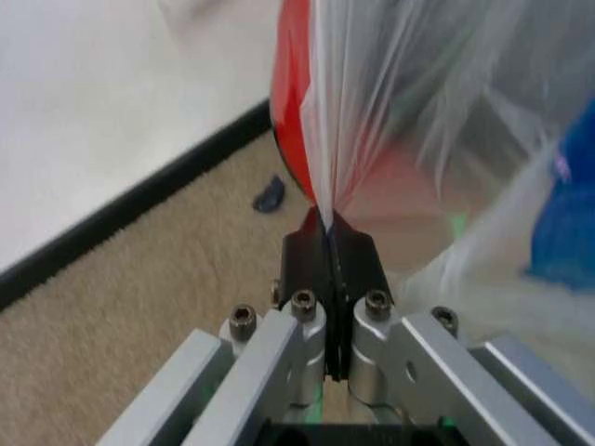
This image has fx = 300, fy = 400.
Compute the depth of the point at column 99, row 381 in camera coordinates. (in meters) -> 0.423
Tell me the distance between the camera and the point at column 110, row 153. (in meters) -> 0.432
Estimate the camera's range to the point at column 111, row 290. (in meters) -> 0.476
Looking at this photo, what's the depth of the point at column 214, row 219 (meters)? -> 0.513
